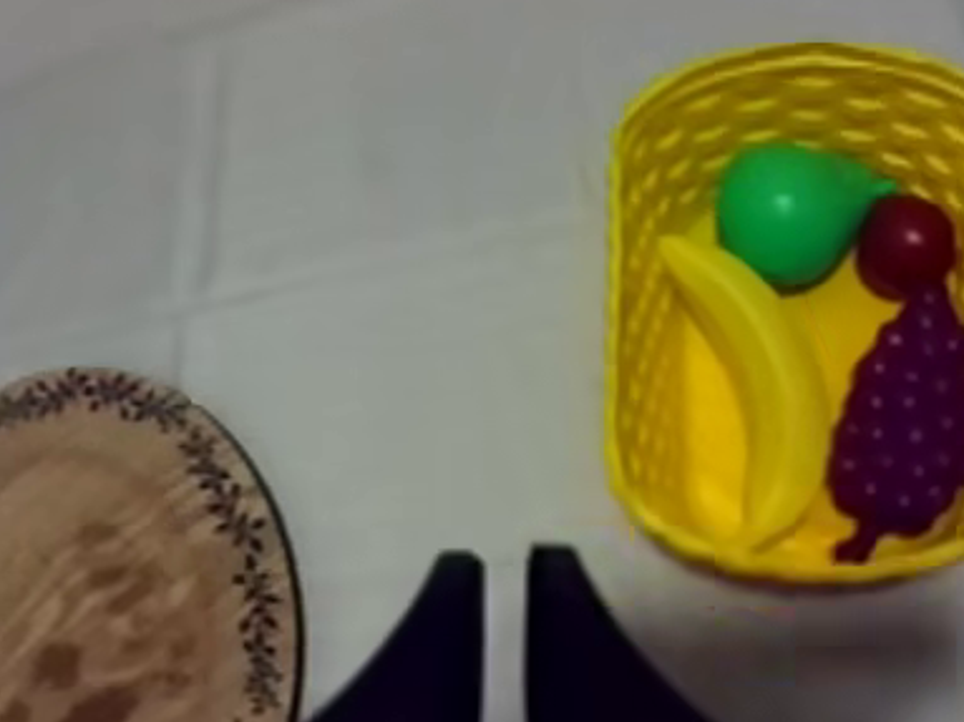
For the green pear, is its width over 170 millimetres?
Answer:
No
From where this photo was taken, how far away is the wooden board? [mm]
Answer:
469
how far is the banana at (751, 386) from the green pear at (791, 210) in real life
[mm]
Answer:
81
From where this photo was taken, how far away is the banana? [mm]
Answer:
435
How far is the small red fruit from where the picture was taken? [mm]
Answer:
424
